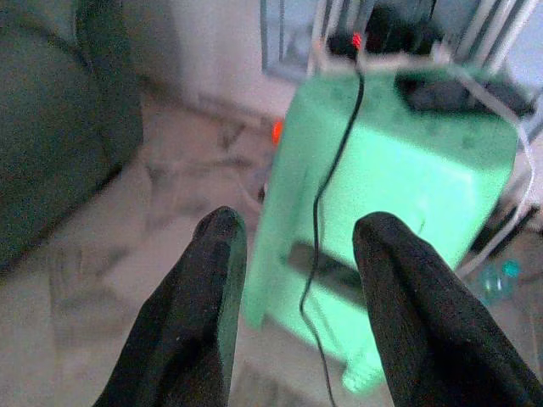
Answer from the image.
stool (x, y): x=399, y=178
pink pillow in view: 0
